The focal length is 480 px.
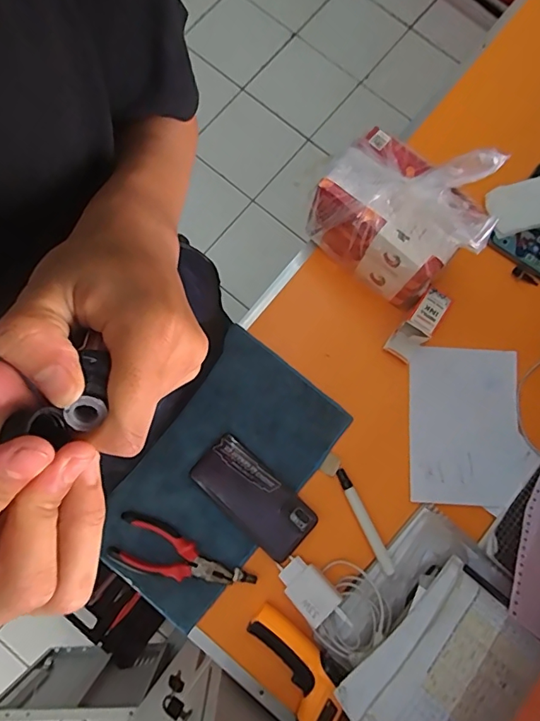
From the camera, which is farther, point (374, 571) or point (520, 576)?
point (374, 571)

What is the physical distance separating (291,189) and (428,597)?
1340 millimetres

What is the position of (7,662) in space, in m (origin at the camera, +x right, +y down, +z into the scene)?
(-0.737, 0.848, 1.337)

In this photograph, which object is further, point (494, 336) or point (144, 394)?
point (494, 336)

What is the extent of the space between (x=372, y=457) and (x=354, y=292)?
22.9 cm

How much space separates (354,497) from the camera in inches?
24.39

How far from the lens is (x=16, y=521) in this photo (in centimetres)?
16.3

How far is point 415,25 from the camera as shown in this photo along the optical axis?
1.723m

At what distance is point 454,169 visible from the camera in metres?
0.469

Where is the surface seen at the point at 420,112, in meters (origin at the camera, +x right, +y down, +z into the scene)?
(0.511, -0.841, 1.615)

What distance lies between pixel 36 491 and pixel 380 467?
53.2 cm

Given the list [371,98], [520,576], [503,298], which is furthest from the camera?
[371,98]

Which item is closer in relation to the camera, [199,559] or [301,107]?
[199,559]

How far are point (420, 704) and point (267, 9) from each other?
6.705ft

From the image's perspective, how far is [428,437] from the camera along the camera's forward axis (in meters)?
0.648

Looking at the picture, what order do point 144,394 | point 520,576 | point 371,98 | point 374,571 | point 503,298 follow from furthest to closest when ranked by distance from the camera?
point 371,98
point 503,298
point 374,571
point 520,576
point 144,394

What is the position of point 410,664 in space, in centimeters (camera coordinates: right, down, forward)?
(14.4, 31.1, 48.7)

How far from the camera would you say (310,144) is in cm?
164.0

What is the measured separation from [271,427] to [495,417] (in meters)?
0.309

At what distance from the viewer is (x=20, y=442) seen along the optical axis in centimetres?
15.5

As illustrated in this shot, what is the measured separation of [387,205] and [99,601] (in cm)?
124.1

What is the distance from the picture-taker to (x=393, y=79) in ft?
5.573

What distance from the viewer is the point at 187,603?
1.926 ft
